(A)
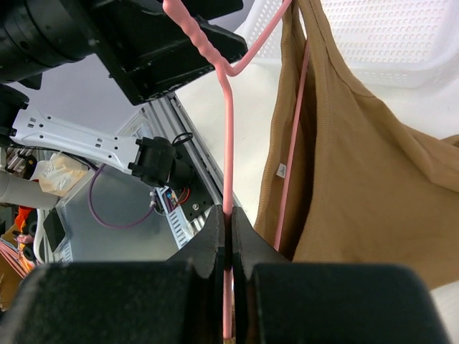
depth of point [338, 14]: 0.560 metres
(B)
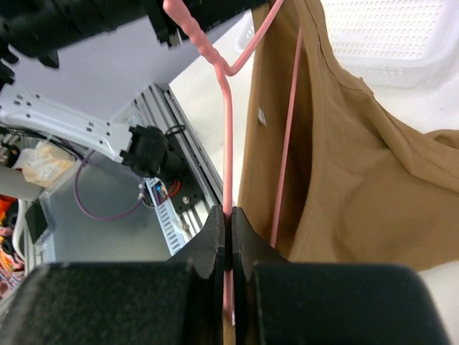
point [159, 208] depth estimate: 0.613 metres
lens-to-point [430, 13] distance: 0.474 metres
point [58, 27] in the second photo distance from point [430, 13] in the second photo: 0.564 metres
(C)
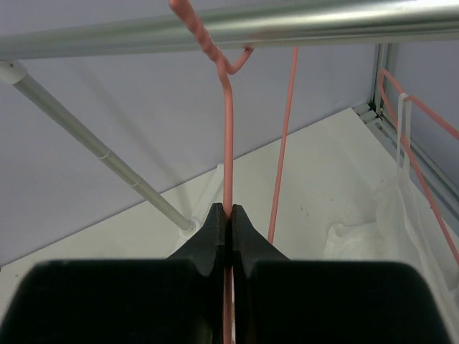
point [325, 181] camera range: 0.637 metres
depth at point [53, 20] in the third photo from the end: 0.188 metres
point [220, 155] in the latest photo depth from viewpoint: 0.726 metres
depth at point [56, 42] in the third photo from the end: 0.198 metres
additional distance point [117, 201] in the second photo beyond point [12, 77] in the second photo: 0.261 metres
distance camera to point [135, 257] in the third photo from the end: 0.644 metres
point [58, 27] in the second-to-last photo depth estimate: 0.211 metres
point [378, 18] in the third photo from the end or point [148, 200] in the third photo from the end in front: point [378, 18] in the third photo from the end
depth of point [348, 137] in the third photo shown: 0.673 metres
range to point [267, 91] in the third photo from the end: 0.596 metres
